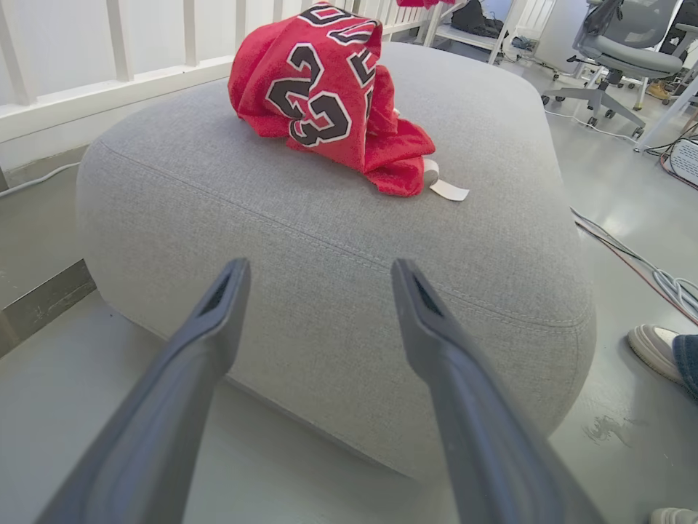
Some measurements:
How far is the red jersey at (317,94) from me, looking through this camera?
267mm
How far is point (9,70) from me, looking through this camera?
433mm
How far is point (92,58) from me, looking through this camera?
592mm
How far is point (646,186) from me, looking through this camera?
1659mm
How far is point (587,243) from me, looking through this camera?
1096mm
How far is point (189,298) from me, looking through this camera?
319mm
